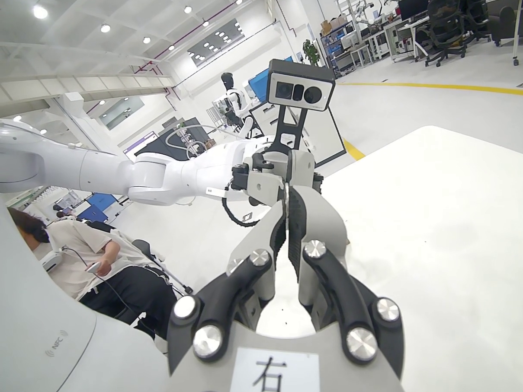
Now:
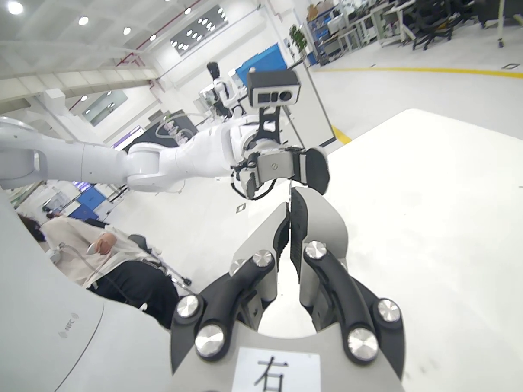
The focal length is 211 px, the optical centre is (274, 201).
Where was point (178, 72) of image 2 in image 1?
[194, 81]
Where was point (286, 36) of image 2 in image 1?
[299, 50]
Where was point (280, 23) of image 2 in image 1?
[294, 37]
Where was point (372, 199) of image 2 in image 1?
[386, 220]
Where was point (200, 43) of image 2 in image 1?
[217, 54]
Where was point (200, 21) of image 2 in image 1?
[218, 34]
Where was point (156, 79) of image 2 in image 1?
[172, 88]
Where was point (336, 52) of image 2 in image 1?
[348, 67]
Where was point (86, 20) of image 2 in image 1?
[108, 28]
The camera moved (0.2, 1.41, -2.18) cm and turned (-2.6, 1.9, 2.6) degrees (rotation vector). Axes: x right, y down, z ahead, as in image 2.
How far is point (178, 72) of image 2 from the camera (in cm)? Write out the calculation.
Same point in image 1: (194, 81)
Lens distortion: small
Corrected for the turn = (194, 81) rotated by (2.6, -1.9, -2.6) degrees = (178, 70)
Shift in y = 70 - 72 = -2 px, too small to triangulate
Estimated depth ≈ 625.3 cm
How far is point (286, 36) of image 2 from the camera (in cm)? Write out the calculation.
Same point in image 1: (299, 50)
Lens distortion: small
Corrected for the turn = (299, 50) rotated by (2.6, -1.9, -2.6) degrees = (285, 35)
Shift in x = 285 - 286 = -1 px, too small to triangulate
Estimated depth ≈ 590.6 cm
